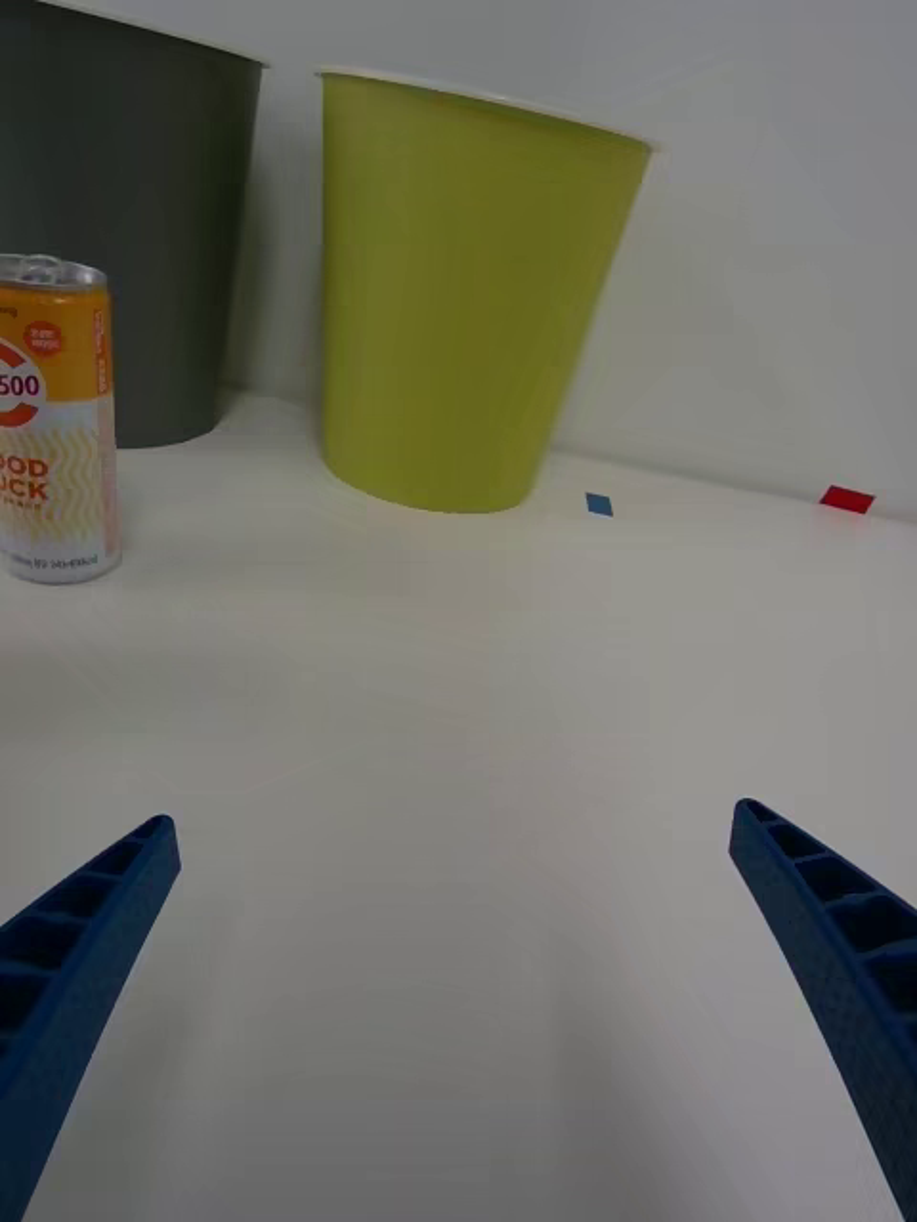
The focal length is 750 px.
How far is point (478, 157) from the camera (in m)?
0.38
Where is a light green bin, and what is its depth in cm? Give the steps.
Position in the image: (463, 281)
Edges: (400, 501), (489, 102)
Span in pixels = sqrt((489 - 400)**2 + (501 - 102)**2) = 409 px
True span ~ 22.6 cm
Distance = focal length * true span / span in pixels = 750 * 22.6 / 409 = 41.4 cm
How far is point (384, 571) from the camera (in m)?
0.42
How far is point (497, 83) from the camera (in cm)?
50.5
